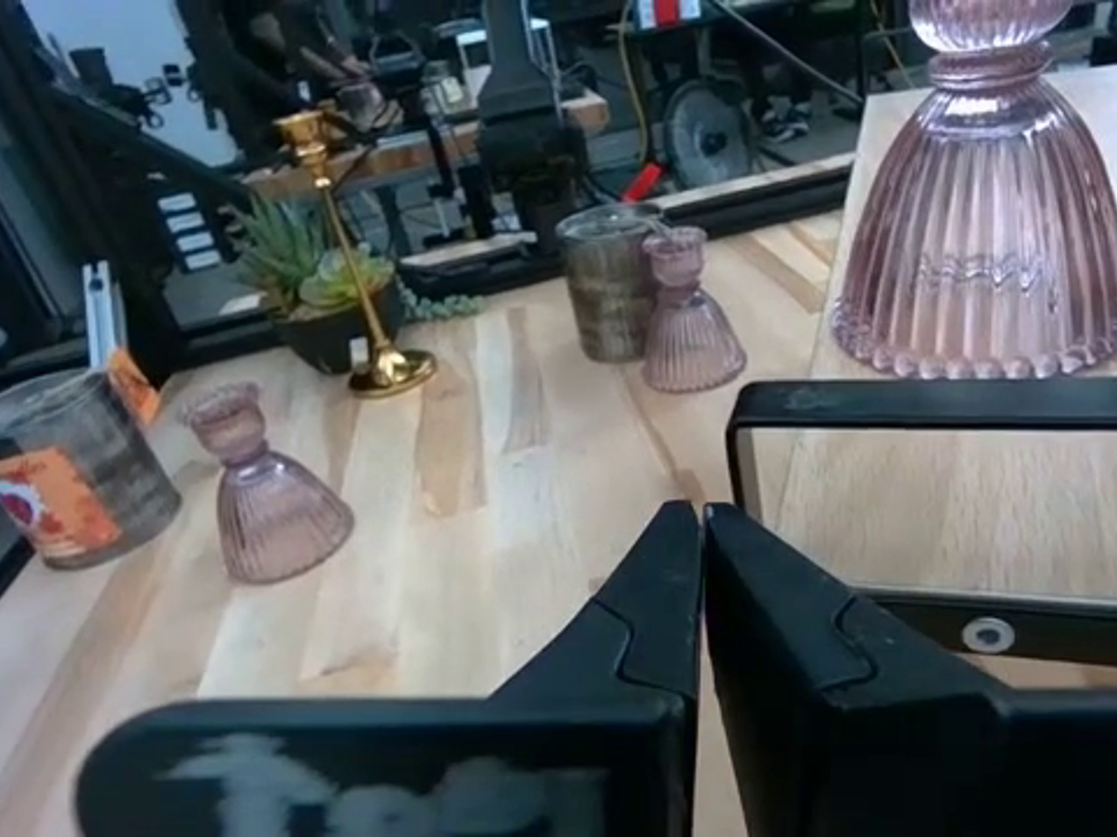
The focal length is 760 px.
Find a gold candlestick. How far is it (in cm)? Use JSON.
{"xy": [394, 370], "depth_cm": 56.4}
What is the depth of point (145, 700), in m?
0.330
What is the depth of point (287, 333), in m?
0.586
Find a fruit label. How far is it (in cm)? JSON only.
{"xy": [47, 498], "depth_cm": 40.7}
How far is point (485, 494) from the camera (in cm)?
42.2
